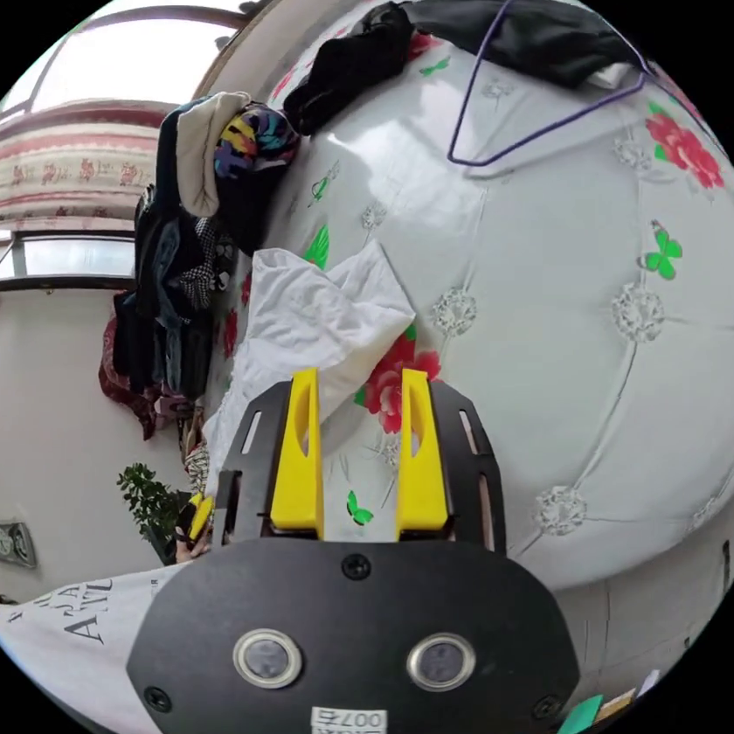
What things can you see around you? I can see a purple hanger, a white cloth, dark clothing, a pile of folded clothes, a green plant and a window.
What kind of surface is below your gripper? It is a pale, shiny, padded surface with red flowers and green butterflies, like a bed cover.
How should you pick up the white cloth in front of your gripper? Pinch a fold gently and lift.
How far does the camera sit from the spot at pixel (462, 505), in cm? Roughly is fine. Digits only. 6
